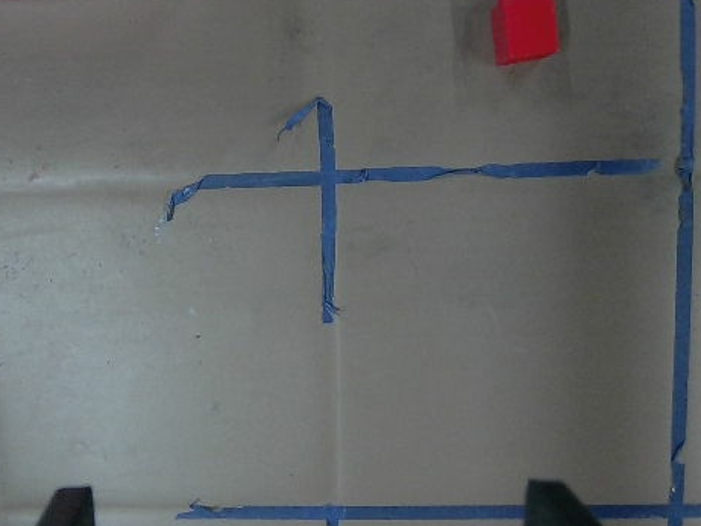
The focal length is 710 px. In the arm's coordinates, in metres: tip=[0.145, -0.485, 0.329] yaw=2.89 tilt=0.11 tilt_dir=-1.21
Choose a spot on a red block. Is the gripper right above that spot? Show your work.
Red block: pixel (525, 14)
Spot straight below the gripper: (302, 316)
Gap right in the image ≈ 0.142 m
Gap up in the image ≈ 0.191 m
Image right, in the arm's axes = (cos(yaw), sin(yaw)) = (cos(2.89), sin(2.89)) = (-0.969, 0.249)
Image up, in the arm's axes = (-sin(yaw), cos(yaw)) = (-0.249, -0.969)
Move = gap right × image right + gap up × image up = 0.142 × (-0.969, 0.249) + 0.191 × (-0.249, -0.969) = (-0.185, -0.150) m
Goal = tip + move = (0.145, -0.485) + (-0.185, -0.150) = (-0.040, -0.635) m
Distance to move = √((-0.185)² + (-0.150)²) = 0.238 m
Lined up (within 0.02 m)? 0.238 ≥ 0.02, so no
